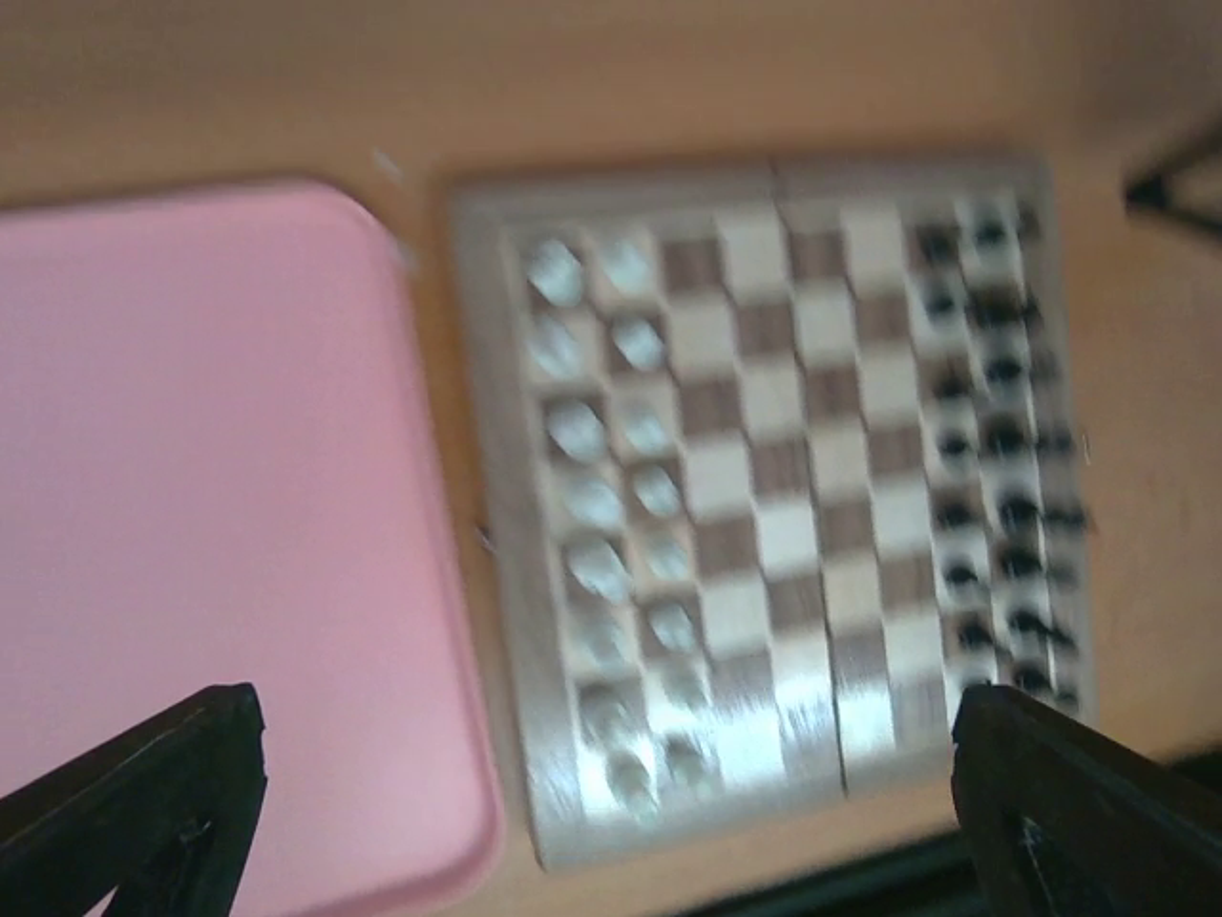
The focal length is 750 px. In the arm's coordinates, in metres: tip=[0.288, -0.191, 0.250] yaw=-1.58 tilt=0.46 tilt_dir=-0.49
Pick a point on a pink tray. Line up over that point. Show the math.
Pink tray: pixel (222, 511)
Spot straight below the gripper: (492, 530)
Gap right in the picture ≈ -0.108 m
Gap up in the picture ≈ 0.008 m
Picture right, in the arm's axes = (cos(yaw), sin(yaw)) = (cos(-1.58), sin(-1.58)) = (-0.009, -1.000)
Picture up, in the arm's axes = (-sin(yaw), cos(yaw)) = (1.000, -0.009)
Move = gap right × picture right + gap up × picture up = -0.108 × (-0.009, -1.000) + 0.008 × (1.000, -0.009) = (0.009, 0.108) m
New position = tip + move = (0.288, -0.191) + (0.009, 0.108) = (0.297, -0.083) m
Length of the move = √(0.009² + 0.108²) = 0.108 m
Lined up before moving (within 0.02 m)? 0.108 ≥ 0.02, so no
